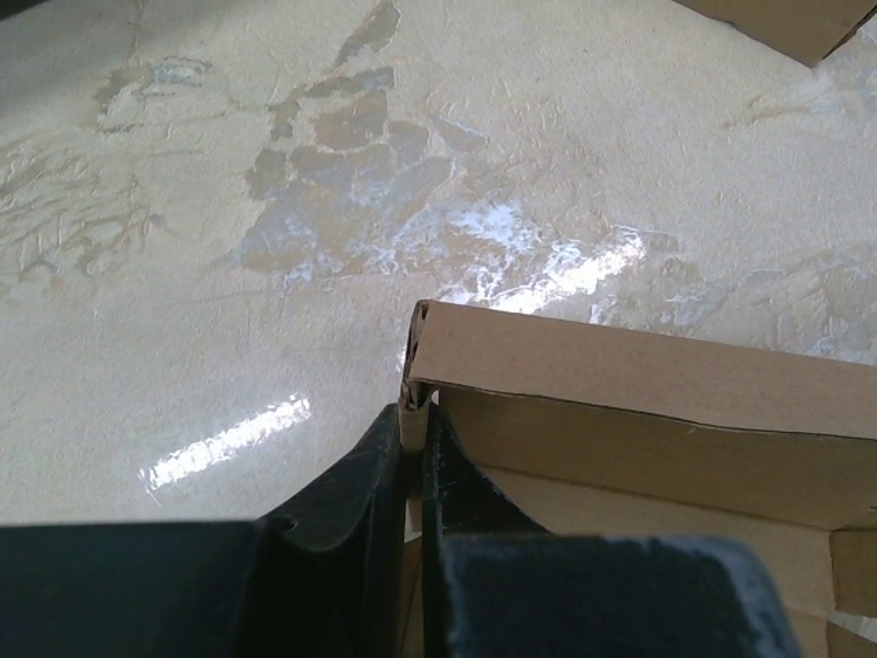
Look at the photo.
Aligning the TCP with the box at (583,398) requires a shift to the right.
